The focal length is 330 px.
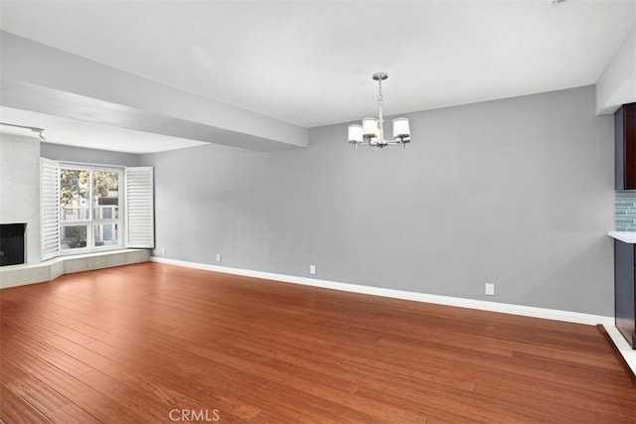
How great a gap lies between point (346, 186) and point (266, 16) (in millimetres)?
3150

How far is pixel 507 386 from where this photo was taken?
7.87 ft

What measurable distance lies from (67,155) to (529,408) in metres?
8.58

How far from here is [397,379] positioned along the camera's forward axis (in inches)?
98.7

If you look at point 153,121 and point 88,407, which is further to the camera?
point 153,121

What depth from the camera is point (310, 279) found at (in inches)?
219

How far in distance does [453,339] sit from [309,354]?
1.45 metres

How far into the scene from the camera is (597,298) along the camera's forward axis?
354 centimetres

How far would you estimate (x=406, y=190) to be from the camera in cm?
462

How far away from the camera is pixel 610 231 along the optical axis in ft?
11.3

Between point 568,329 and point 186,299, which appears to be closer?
point 568,329

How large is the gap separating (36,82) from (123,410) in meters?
2.55

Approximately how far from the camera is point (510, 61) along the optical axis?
2.95m

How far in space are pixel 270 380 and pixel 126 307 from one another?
2.86 metres

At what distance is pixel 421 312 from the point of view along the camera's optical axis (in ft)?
13.4

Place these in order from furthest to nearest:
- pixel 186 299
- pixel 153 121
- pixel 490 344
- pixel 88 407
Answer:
pixel 186 299, pixel 153 121, pixel 490 344, pixel 88 407

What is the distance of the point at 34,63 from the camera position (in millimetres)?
2578

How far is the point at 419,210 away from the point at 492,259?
1.08 m

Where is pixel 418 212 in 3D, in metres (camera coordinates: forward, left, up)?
(4.54, -1.39, -0.01)

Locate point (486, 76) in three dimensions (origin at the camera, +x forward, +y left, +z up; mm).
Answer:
(3309, -1696, 1361)

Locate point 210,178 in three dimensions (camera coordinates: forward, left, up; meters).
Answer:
(6.92, 2.27, 0.71)

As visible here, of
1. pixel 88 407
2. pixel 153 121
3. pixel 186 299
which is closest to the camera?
pixel 88 407

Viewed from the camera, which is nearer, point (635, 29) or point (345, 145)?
point (635, 29)
